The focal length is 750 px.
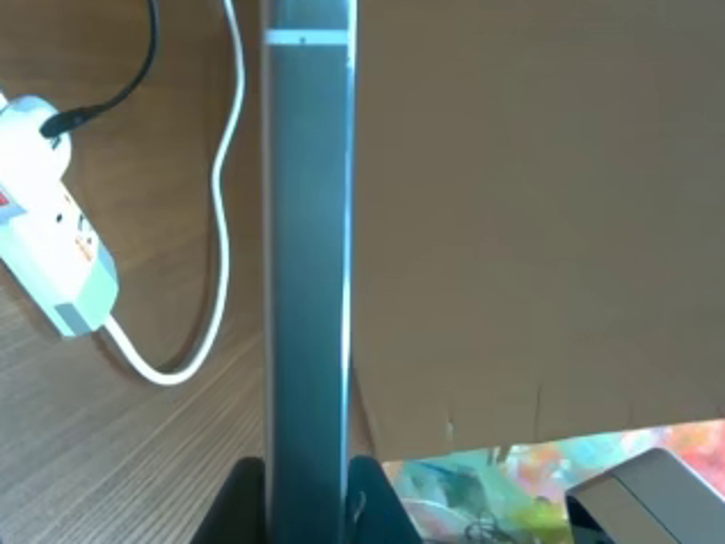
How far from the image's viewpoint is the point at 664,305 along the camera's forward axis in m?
0.904

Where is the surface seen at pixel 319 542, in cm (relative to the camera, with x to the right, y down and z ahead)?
(-0.5, 2.8, 7.8)

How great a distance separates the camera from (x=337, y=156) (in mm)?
70

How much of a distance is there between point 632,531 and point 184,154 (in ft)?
1.910

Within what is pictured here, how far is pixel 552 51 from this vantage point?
0.855 meters

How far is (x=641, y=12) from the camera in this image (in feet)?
2.715

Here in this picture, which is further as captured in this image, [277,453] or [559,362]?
[559,362]

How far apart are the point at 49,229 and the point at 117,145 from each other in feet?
0.488

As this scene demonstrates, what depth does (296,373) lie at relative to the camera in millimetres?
75

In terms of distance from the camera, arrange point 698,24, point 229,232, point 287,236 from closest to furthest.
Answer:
point 287,236
point 229,232
point 698,24

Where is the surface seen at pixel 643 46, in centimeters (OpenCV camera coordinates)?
(31.3, -25.2, 83.5)

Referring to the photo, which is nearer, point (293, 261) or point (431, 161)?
point (293, 261)

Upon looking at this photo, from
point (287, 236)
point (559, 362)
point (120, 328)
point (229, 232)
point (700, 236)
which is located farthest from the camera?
point (559, 362)

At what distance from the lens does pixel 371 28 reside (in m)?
0.891

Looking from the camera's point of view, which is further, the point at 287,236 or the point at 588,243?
the point at 588,243

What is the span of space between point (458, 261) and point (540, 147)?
171 millimetres

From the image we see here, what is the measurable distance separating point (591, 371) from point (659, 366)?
7.9 centimetres

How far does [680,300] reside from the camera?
0.899m

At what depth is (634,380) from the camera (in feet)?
3.078

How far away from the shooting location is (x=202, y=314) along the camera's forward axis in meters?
0.645

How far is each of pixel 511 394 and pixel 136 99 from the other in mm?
609

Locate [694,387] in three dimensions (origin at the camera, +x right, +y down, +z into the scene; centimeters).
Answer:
(39.7, 13.8, 92.6)

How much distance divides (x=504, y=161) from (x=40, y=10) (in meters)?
0.563
